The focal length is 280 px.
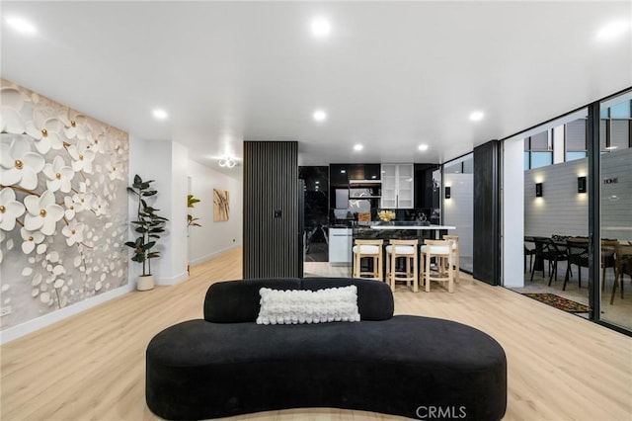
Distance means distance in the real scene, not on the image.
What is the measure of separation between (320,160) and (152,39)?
5237 millimetres

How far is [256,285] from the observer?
245cm

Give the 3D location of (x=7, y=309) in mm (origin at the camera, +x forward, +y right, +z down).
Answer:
(2873, -3215, 1034)

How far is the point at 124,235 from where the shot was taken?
15.4ft

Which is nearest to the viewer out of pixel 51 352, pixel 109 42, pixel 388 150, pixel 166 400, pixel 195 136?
pixel 166 400

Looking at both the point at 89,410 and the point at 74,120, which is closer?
the point at 89,410

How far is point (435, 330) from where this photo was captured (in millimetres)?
2104

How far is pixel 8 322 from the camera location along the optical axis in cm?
289

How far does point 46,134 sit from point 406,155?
6.35 m

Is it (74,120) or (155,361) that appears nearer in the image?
(155,361)

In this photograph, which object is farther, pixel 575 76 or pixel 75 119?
pixel 75 119

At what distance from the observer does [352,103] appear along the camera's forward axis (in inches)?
136

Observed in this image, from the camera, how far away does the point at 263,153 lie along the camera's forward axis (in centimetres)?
526

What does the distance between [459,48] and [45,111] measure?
4.52 metres

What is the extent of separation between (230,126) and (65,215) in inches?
97.5

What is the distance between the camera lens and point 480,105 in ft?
11.6

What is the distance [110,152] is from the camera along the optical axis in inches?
172

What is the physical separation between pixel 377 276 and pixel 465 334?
3039 mm

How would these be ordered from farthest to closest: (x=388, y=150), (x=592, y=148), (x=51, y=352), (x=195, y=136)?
(x=388, y=150) → (x=195, y=136) → (x=592, y=148) → (x=51, y=352)

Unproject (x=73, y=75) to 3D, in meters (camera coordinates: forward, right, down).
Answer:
(2.77, -2.43, -1.35)

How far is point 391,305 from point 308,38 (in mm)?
2321

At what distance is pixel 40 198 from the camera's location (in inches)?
126

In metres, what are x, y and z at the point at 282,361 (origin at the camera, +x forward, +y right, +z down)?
(1.81, -0.22, 0.99)
